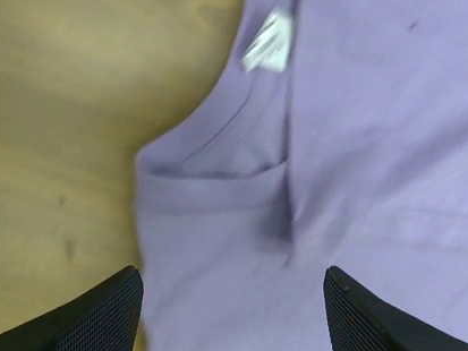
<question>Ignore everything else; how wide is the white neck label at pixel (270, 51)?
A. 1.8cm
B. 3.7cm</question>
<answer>A</answer>
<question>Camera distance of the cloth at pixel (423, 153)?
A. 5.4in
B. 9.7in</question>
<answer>B</answer>
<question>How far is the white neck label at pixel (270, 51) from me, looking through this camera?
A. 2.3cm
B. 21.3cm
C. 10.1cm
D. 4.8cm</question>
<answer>B</answer>
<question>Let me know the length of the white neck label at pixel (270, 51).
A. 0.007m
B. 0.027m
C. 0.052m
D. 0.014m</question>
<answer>B</answer>
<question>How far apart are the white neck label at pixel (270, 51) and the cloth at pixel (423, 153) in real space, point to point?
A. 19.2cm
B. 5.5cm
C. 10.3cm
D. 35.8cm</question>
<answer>C</answer>
